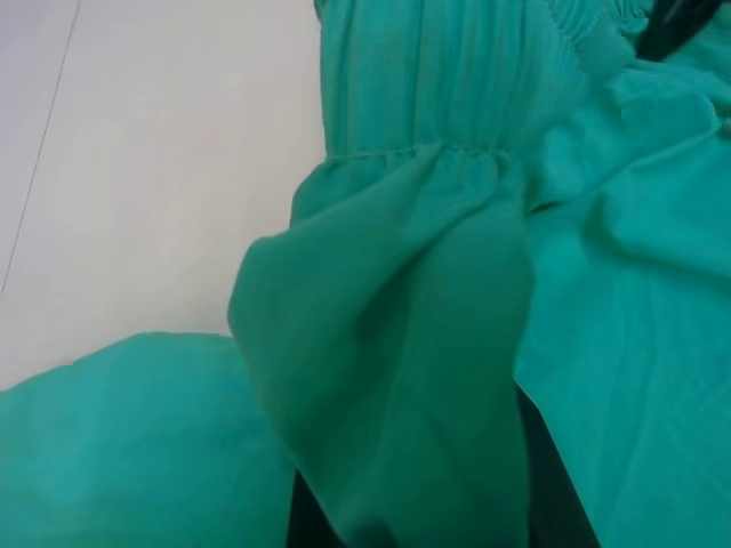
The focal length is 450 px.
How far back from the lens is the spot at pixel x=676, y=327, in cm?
14.9 cm.
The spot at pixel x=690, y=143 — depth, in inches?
6.6 in.
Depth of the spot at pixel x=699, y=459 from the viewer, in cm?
13.2 cm.
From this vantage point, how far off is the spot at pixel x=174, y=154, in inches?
9.5 in.
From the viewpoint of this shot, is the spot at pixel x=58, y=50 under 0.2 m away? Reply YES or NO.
NO.
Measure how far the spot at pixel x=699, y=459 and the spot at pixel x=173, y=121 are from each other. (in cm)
28.0 cm.
